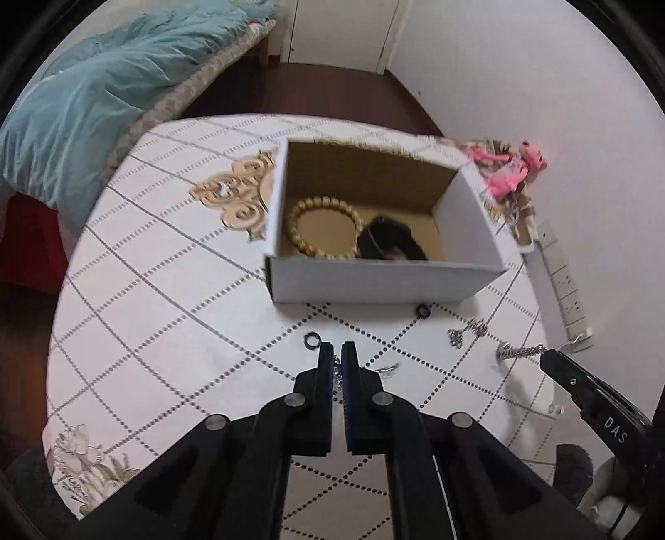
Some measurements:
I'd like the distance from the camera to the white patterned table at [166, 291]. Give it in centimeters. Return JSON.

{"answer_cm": 18.2}

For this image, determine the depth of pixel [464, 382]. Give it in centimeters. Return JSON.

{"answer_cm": 19.5}

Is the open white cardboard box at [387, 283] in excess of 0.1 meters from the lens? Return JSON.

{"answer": true}

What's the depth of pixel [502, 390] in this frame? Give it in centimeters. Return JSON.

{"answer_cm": 19.8}

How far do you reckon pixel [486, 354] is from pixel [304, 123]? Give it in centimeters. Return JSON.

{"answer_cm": 37.7}

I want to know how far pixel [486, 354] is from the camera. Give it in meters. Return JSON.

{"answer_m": 0.212}

